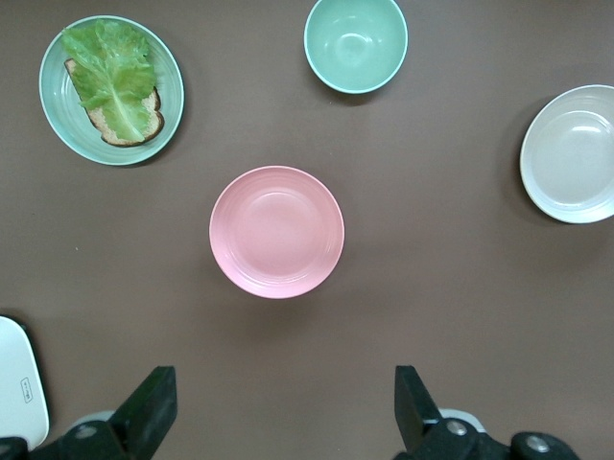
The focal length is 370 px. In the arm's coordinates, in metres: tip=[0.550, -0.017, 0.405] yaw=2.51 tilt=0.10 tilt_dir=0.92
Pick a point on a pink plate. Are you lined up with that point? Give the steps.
Pink plate: pixel (275, 229)
Spot straight below the gripper: (303, 225)
Offset right in the picture ≈ -0.042 m
Offset up in the picture ≈ -0.005 m
Picture right, in the arm's axes = (cos(yaw), sin(yaw)) = (cos(2.51), sin(2.51)) = (-0.807, 0.590)
Picture up, in the arm's axes = (-sin(yaw), cos(yaw)) = (-0.590, -0.807)
Move = offset right * picture right + offset up * picture up = -0.042 * (-0.807, 0.590) + (-0.005) * (-0.590, -0.807) = (0.037, -0.021) m
Target = tip + move = (0.550, -0.017) + (0.037, -0.021) = (0.587, -0.038) m
Distance to move = sqrt(0.037^2 + (-0.021)^2) = 0.043 m
Lined up (within 0.02 m)? 0.043 >= 0.02, so no
